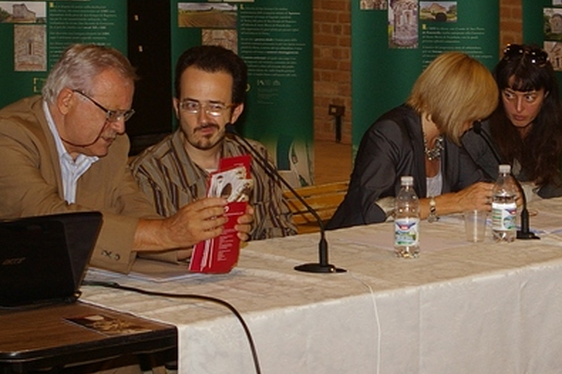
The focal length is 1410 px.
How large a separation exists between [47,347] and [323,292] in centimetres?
71

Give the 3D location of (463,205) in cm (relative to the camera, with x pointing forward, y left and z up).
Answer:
(422, -55, -6)

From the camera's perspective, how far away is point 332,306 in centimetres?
317

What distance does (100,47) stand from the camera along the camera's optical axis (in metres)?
3.59

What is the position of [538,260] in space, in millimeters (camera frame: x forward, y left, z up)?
(3597, -658, -190)

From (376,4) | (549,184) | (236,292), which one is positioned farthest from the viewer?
(376,4)

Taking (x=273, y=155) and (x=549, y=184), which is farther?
(x=273, y=155)

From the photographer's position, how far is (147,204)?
12.3 feet

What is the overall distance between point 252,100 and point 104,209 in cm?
402

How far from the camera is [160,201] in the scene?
13.2 feet

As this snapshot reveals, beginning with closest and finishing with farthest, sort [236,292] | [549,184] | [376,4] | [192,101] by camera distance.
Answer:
1. [236,292]
2. [192,101]
3. [549,184]
4. [376,4]

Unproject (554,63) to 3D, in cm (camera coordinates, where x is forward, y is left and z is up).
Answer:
(754, -147, 67)

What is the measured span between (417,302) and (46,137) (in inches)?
39.6

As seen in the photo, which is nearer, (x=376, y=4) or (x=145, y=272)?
(x=145, y=272)

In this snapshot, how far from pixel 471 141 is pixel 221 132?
1180mm

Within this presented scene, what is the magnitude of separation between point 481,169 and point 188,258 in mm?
1474

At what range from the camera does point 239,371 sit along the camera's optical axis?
3.03m

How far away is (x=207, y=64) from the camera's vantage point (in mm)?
3984

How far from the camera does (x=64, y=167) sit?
3.64m

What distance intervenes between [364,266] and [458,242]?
444 millimetres

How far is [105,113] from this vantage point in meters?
3.51

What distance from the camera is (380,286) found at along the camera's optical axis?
10.9 feet

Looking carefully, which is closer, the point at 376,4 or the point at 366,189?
the point at 366,189
